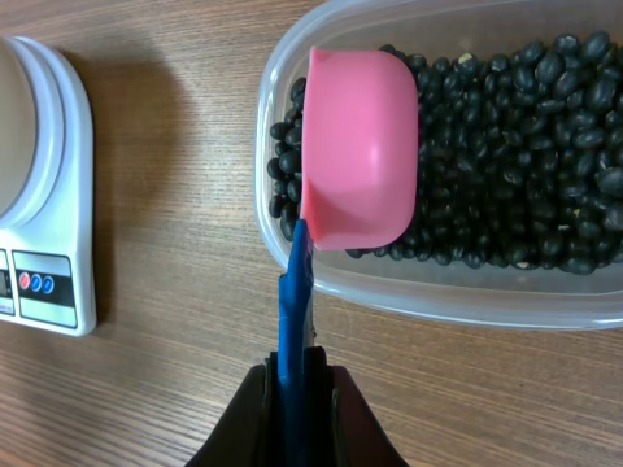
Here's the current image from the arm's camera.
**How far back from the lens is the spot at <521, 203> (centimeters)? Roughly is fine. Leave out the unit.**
18

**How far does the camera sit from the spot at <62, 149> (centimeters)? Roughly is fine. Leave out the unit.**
29

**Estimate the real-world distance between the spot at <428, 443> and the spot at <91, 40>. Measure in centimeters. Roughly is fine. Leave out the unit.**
35

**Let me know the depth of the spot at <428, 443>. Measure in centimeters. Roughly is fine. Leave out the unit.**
23

